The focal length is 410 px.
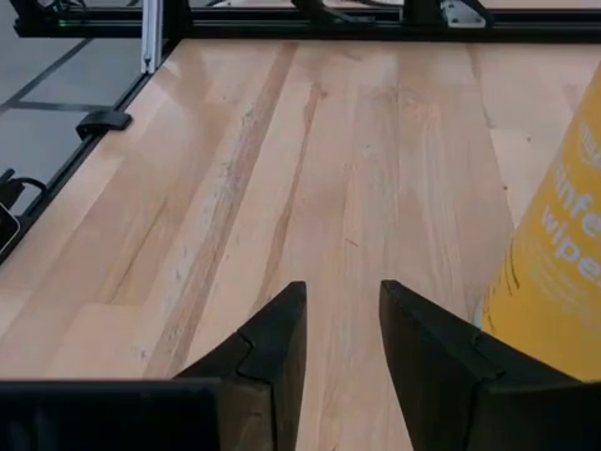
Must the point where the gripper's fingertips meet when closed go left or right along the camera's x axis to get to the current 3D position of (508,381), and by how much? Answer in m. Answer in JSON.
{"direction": "right", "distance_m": 0.018}

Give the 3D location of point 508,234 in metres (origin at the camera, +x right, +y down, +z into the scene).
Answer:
(0.170, 0.008, 0.327)

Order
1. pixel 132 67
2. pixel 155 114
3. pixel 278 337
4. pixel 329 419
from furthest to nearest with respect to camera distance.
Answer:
pixel 132 67 → pixel 155 114 → pixel 329 419 → pixel 278 337

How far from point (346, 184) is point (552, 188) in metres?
0.22

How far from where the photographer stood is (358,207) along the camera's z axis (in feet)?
1.18

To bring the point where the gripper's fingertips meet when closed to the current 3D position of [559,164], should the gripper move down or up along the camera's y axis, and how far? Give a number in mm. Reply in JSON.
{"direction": "up", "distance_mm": 45}

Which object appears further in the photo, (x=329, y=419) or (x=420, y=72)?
(x=420, y=72)

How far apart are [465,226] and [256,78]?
0.33 meters

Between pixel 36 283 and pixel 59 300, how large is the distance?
1.19 inches

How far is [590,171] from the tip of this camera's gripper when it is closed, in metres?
0.11

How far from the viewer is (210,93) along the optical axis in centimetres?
50.6

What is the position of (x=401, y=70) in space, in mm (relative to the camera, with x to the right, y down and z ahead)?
(129, -199, 519)

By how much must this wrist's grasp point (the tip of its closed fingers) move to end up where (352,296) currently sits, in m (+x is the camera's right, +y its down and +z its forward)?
(0.027, 0.033, 0.188)

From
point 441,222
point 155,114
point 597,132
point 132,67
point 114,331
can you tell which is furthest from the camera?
point 132,67

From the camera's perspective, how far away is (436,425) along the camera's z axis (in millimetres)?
71

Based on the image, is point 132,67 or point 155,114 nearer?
point 155,114

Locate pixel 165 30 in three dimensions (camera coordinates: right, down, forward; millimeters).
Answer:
(-197, -285, 591)

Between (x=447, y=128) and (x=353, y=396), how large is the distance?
0.30 meters

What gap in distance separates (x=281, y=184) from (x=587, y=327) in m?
0.27

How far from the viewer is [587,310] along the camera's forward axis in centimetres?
16.7

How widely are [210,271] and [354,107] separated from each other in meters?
0.26

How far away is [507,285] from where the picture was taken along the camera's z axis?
0.717ft

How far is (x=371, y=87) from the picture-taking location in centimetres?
49.4

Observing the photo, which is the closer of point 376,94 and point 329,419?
point 329,419

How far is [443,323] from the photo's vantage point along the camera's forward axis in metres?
0.08

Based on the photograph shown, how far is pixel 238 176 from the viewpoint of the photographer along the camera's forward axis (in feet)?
1.30

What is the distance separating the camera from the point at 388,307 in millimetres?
96
